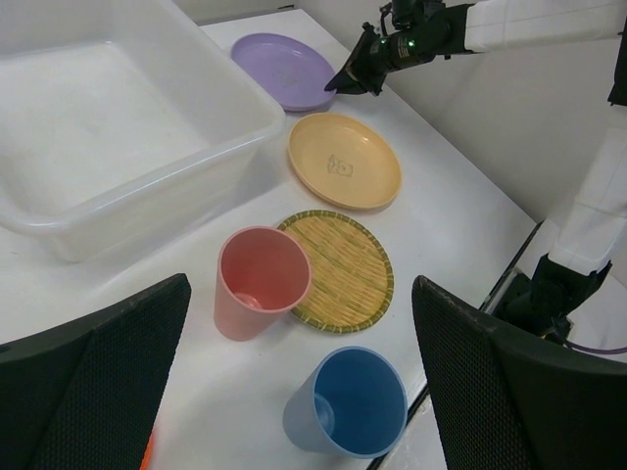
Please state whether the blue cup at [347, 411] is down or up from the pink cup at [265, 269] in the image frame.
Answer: Down.
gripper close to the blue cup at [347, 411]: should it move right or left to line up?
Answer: Right.
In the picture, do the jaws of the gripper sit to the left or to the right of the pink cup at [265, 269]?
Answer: Right.
